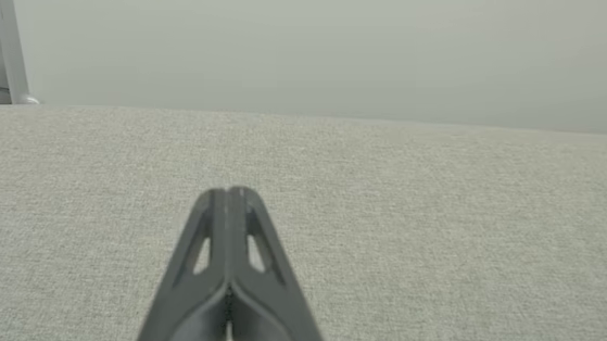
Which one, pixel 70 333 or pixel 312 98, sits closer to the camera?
pixel 70 333

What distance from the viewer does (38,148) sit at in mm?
381

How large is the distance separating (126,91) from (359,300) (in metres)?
0.54

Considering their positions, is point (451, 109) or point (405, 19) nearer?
point (405, 19)

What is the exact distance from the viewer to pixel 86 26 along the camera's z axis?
0.66 m

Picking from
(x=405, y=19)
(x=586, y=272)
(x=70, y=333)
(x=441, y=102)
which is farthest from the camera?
(x=441, y=102)

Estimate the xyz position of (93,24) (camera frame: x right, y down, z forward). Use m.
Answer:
(-0.274, -0.195, 0.660)

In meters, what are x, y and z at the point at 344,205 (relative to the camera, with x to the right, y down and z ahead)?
(0.026, 0.022, 0.351)

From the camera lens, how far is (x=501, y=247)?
33.4cm

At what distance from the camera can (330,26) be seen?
66.8 cm

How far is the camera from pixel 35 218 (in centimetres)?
30.6

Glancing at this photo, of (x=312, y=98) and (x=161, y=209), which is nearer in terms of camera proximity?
(x=161, y=209)

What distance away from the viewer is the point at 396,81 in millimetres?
710

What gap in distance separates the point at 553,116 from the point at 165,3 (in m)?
0.52

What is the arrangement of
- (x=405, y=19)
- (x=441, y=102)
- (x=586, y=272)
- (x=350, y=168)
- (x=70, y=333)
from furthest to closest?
(x=441, y=102), (x=405, y=19), (x=350, y=168), (x=586, y=272), (x=70, y=333)

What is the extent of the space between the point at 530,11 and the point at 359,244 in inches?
18.55

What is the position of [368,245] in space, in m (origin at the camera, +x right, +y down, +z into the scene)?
(0.037, 0.043, 0.320)

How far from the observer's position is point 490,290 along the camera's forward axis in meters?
0.30

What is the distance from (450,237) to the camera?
33.6 centimetres

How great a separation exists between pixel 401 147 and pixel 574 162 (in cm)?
13.2

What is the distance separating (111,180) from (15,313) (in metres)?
0.12

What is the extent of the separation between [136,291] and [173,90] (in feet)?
1.60

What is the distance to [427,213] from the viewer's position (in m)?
0.36
